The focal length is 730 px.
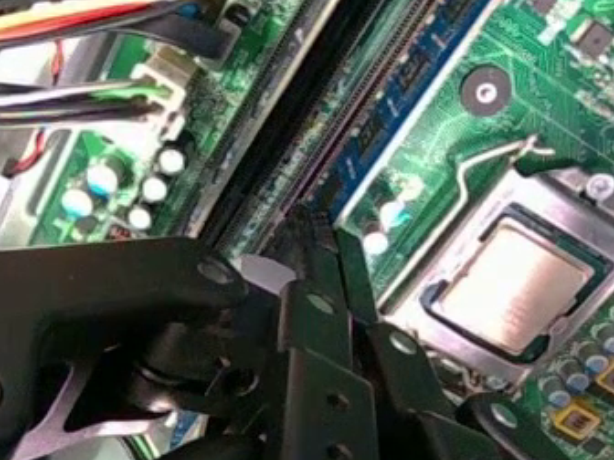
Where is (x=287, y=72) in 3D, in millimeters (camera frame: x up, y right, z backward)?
(35, -5, -168)

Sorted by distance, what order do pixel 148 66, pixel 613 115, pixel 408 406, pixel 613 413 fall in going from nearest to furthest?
1. pixel 408 406
2. pixel 148 66
3. pixel 613 115
4. pixel 613 413

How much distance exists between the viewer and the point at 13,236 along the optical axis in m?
0.206

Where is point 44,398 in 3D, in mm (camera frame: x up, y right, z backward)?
(-24, -37, -98)

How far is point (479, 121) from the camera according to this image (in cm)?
18.3

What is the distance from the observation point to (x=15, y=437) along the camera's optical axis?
6.9 cm

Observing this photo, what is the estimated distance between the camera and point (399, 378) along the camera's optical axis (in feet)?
0.391

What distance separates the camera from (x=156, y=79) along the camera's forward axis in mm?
155

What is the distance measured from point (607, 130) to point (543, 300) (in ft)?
0.151

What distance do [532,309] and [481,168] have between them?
0.139ft

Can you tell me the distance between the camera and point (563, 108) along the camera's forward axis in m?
0.182

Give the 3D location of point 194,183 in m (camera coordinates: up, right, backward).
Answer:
(0.011, -0.028, -0.179)

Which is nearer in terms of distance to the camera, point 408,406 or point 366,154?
point 408,406

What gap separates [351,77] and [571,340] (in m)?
0.096

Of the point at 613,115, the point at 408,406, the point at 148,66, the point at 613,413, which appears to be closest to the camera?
the point at 408,406

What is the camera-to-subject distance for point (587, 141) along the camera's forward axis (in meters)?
0.185

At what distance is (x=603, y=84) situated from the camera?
0.588ft

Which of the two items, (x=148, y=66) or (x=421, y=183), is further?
(x=421, y=183)

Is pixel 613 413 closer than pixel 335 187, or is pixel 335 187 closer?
pixel 335 187

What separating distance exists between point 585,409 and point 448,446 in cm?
13.3

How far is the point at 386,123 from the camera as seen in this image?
18.2cm
